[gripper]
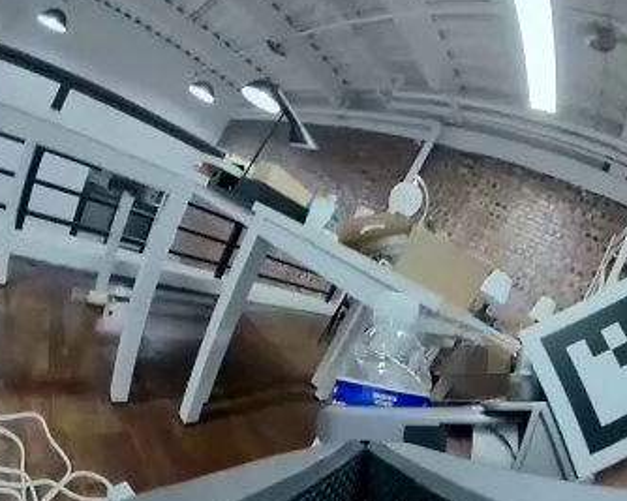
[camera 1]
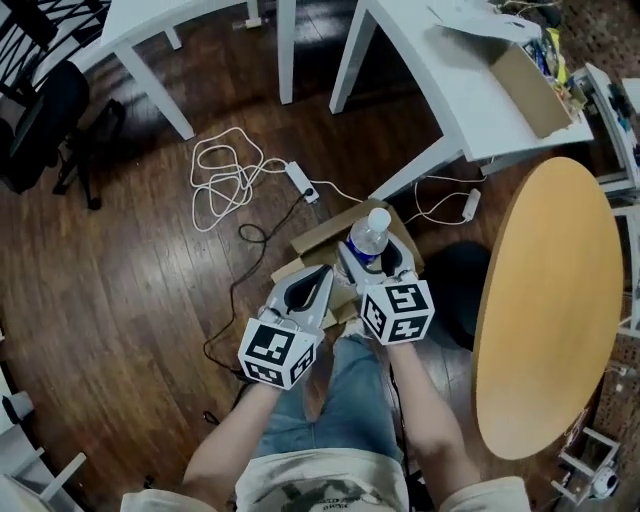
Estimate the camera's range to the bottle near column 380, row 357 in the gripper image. 0.6 ft
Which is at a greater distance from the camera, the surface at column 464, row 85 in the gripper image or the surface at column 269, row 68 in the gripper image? the surface at column 269, row 68 in the gripper image
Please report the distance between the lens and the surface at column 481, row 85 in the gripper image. 8.4 ft
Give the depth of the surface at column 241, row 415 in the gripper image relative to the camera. 3.3 ft
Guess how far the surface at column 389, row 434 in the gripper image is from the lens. 0.4 ft
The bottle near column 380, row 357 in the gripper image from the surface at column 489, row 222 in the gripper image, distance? 9.4 ft
